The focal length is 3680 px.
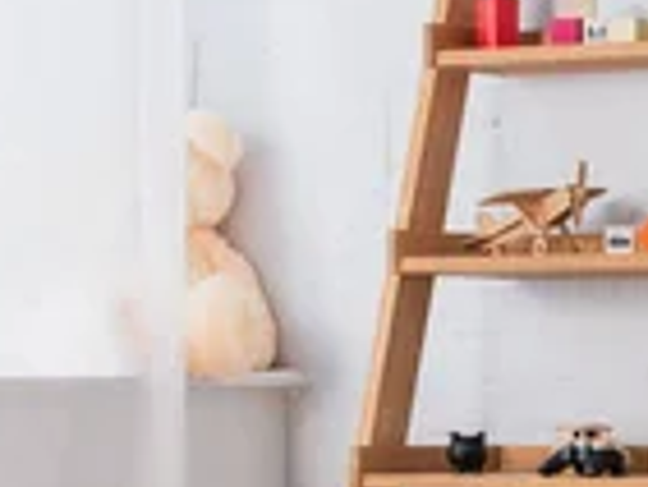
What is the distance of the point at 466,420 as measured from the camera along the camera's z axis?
4.95 metres

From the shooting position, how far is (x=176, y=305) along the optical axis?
4757 mm

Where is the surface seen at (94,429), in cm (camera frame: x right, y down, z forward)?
(-29, 23, 467)

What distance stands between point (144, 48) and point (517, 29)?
478 millimetres

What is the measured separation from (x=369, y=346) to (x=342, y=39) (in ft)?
1.38

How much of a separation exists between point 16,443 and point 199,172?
0.63 m

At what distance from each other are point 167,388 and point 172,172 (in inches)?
10.9

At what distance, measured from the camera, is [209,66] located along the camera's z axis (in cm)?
515

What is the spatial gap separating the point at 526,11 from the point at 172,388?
2.27 feet

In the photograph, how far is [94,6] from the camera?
4672 mm

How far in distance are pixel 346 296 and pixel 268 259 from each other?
0.13 meters

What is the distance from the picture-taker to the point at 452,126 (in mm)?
4842

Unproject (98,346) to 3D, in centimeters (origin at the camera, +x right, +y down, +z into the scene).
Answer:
(-28, 13, 467)

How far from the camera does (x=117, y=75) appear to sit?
469 centimetres

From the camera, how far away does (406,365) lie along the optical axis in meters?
4.83

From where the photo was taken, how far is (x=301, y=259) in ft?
16.6

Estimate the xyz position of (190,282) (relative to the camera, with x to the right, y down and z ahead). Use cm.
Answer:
(-18, 5, 503)

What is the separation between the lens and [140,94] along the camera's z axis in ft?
15.5
